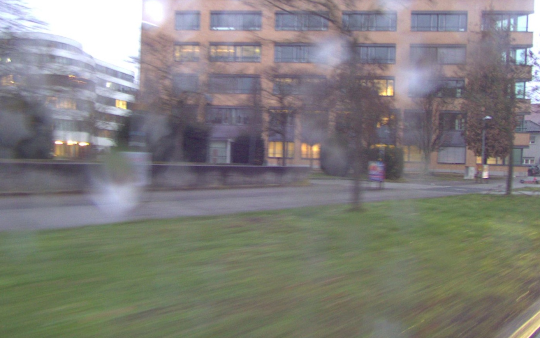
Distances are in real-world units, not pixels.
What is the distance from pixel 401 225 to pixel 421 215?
1.71 meters

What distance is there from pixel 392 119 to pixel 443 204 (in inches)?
714

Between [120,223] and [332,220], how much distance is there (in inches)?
168

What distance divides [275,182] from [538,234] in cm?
1024

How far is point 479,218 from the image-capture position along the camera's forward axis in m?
9.66

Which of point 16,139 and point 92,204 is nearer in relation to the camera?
point 92,204

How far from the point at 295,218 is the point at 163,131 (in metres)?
12.3

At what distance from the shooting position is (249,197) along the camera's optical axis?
38.5 ft

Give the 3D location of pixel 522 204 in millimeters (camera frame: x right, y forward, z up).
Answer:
(8255, 13335, -1108)

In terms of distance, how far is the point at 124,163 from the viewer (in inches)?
392

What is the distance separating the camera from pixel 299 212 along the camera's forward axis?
28.8ft

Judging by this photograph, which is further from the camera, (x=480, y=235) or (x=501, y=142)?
(x=501, y=142)

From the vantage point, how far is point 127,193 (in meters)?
11.0

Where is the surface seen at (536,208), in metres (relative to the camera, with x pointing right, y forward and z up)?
(7.63, 11.72, -1.09)

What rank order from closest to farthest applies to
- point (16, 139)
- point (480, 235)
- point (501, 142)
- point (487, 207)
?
point (480, 235) < point (487, 207) < point (16, 139) < point (501, 142)

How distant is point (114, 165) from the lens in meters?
11.7

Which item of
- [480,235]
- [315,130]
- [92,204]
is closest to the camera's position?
[480,235]

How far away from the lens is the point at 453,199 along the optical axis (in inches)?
550

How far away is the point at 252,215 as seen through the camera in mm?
8339

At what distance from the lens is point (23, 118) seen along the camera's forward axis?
51.7ft

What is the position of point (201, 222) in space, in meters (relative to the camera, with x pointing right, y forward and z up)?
(-1.30, 7.18, -0.96)

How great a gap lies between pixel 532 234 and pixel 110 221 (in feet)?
25.3

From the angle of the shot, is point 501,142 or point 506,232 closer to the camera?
point 506,232
